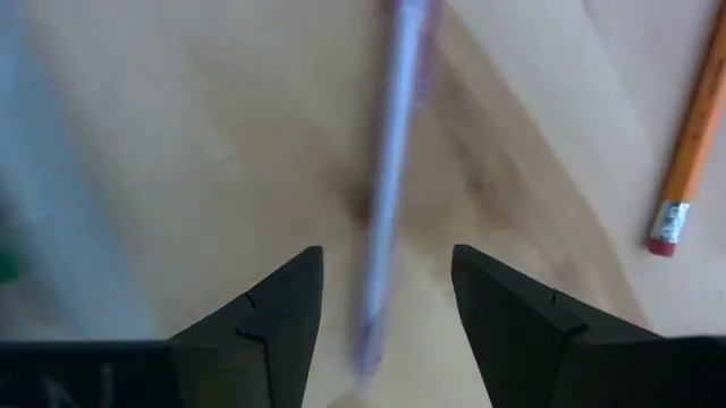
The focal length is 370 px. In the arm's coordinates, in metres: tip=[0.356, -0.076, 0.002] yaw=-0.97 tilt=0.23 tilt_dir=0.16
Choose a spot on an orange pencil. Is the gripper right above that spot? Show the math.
Orange pencil: pixel (707, 102)
Where the gripper would land: (389, 255)
Error right in the image ≈ 0.109 m
Error up in the image ≈ 0.051 m
Image right, in the arm's axes = (cos(yaw), sin(yaw)) = (cos(-0.97), sin(-0.97)) = (0.565, -0.825)
Image up, in the arm's axes = (-sin(yaw), cos(yaw)) = (0.825, 0.565)
Move = error right · image right + error up · image up = 0.109 · (0.565, -0.825) + 0.051 · (0.825, 0.565) = (0.104, -0.061) m
Target = tip + move = (0.356, -0.076) + (0.104, -0.061) = (0.460, -0.137) m
Length of the move = √(0.104² + (-0.061)²) = 0.121 m
Lined up (within 0.02 m)? 0.121 ≥ 0.02, so no
